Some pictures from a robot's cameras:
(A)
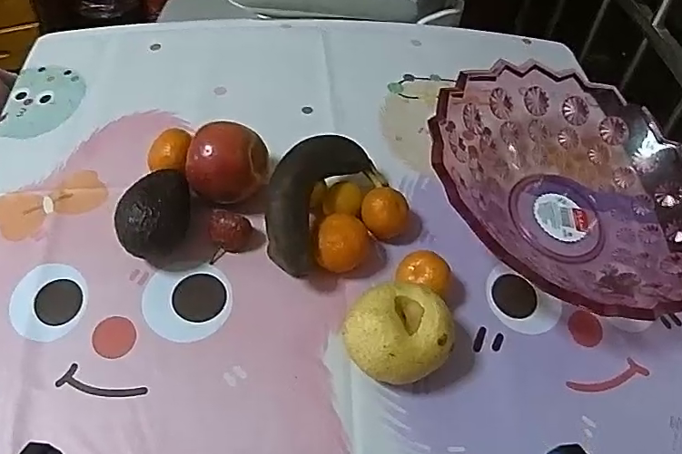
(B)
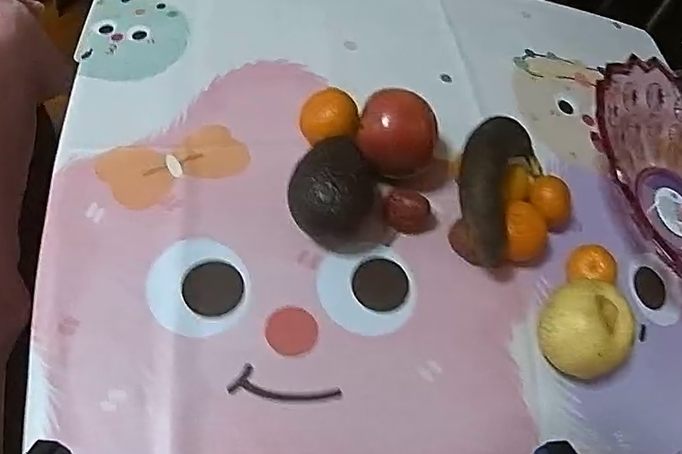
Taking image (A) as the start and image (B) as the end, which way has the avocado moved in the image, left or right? Right.
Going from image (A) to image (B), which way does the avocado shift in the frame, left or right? Right.
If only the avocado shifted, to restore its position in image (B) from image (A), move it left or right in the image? Right.
